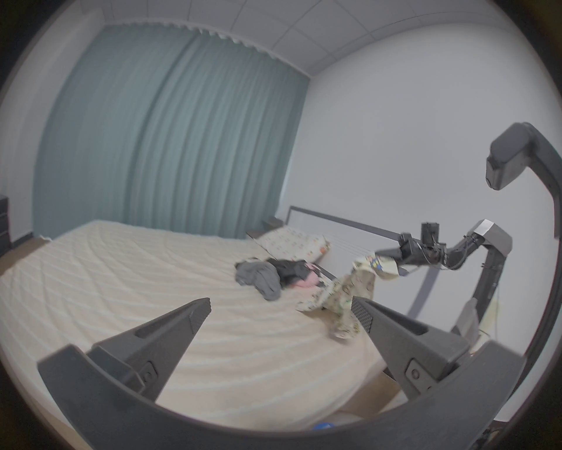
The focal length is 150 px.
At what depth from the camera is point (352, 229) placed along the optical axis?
1.00 metres

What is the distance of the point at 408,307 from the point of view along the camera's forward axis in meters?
0.59

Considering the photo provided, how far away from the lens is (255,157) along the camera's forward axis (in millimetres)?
1731

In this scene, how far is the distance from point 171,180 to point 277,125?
1421 mm

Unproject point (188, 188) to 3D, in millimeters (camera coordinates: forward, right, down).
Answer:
(1428, -954, -373)

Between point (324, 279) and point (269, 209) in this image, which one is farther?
point (269, 209)

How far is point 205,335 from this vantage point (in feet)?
1.26

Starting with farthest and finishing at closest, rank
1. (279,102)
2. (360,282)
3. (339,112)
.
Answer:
(279,102)
(339,112)
(360,282)

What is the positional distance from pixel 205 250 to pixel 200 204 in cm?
70.9

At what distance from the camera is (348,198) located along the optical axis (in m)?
1.09

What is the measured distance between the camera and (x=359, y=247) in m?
0.93

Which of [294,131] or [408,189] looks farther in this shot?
[294,131]

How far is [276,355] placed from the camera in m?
0.38

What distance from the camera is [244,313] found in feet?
1.79

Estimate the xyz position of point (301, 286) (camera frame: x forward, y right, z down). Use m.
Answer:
(0.866, 0.129, 0.373)

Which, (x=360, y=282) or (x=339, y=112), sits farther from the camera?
(x=339, y=112)

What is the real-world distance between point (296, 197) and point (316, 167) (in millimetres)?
403

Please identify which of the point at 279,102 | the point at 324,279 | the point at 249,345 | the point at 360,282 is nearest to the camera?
the point at 360,282

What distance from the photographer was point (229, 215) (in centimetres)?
172.9

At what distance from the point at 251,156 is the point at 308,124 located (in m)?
0.84

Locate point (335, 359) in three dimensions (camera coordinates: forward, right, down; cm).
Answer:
(39.1, 19.0, 45.9)

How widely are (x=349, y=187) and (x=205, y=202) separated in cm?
142.8

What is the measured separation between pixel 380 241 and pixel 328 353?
67.5 centimetres
